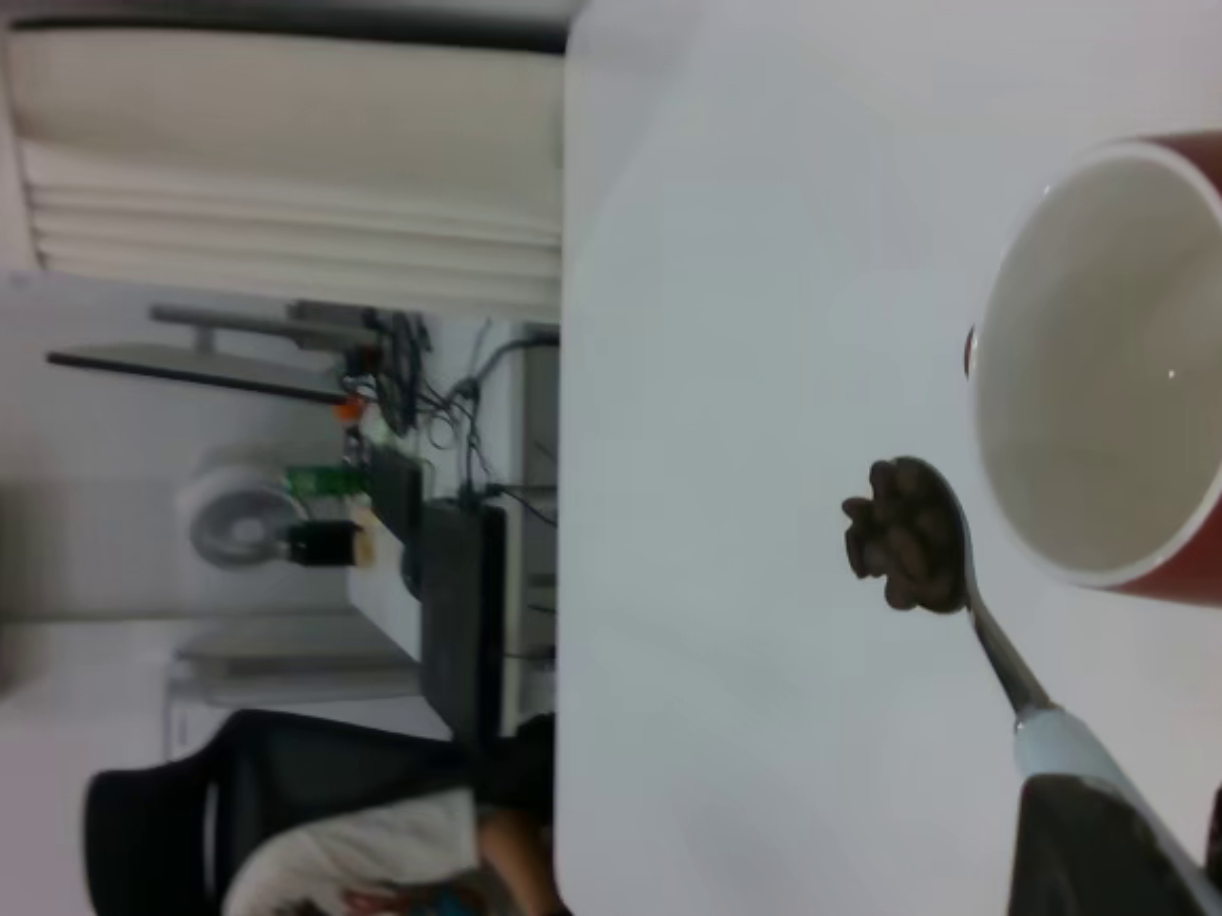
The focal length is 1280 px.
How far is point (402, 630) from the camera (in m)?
2.01
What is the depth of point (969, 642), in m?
0.42
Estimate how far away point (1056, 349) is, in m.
0.26
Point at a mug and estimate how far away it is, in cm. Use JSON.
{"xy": [1153, 353], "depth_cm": 24.7}
